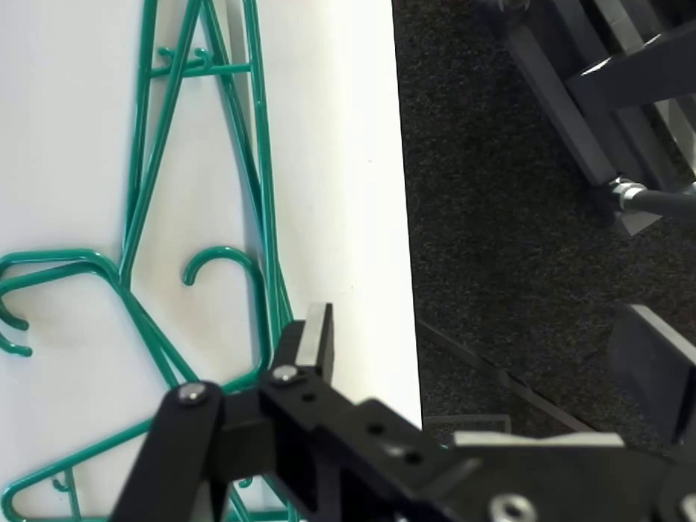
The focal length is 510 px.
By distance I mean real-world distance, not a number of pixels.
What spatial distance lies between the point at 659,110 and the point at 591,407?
0.691 meters

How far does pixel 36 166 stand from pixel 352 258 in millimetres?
242

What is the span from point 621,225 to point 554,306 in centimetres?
23.4

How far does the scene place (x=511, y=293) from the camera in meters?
1.160

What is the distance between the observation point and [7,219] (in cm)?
39.4

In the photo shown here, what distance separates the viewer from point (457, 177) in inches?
43.81

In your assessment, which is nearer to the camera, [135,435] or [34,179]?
[34,179]

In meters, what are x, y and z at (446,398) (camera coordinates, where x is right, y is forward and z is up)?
(0.237, 1.220, -0.330)

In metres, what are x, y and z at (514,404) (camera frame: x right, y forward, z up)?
(0.402, 1.216, -0.345)

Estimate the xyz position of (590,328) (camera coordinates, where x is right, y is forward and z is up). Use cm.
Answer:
(56.5, 116.9, -15.6)

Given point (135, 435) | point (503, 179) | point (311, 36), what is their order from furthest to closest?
point (503, 179) → point (135, 435) → point (311, 36)

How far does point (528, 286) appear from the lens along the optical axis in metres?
1.155

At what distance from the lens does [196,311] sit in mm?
402

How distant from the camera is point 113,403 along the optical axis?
1.379 ft

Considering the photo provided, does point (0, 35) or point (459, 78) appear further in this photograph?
point (459, 78)

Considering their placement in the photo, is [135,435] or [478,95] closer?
[135,435]

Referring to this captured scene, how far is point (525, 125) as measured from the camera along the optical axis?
3.553 ft

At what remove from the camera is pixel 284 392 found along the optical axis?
0.109 m

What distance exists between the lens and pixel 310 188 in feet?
1.243

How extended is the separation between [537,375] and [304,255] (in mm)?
982

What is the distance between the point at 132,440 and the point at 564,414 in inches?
42.36

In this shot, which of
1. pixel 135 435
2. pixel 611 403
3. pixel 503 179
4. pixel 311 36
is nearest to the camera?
pixel 311 36

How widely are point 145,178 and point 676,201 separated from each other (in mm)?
796
